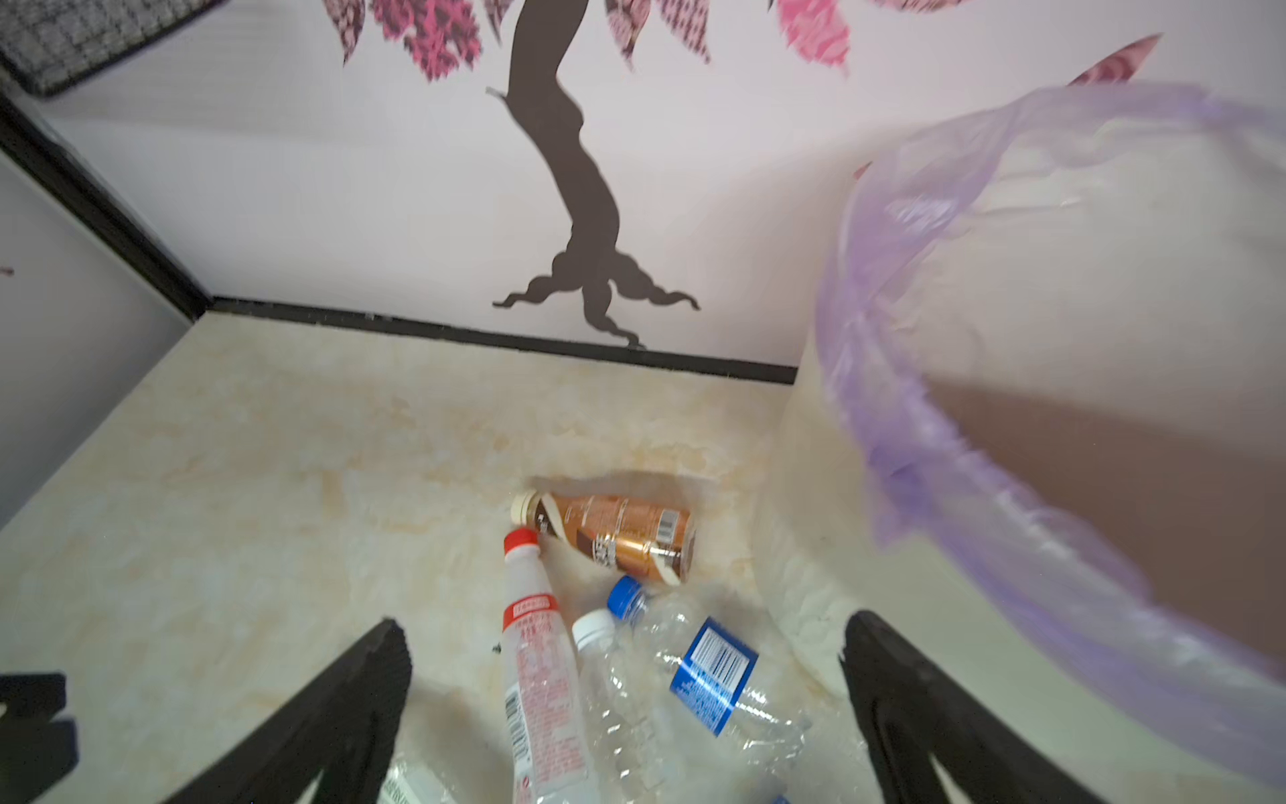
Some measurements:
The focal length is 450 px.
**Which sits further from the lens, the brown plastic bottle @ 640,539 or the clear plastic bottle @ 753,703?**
The brown plastic bottle.

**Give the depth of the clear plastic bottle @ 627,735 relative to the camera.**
About 0.335 meters.

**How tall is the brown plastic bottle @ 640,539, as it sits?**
About 0.065 meters.

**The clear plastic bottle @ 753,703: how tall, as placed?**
About 0.058 meters.

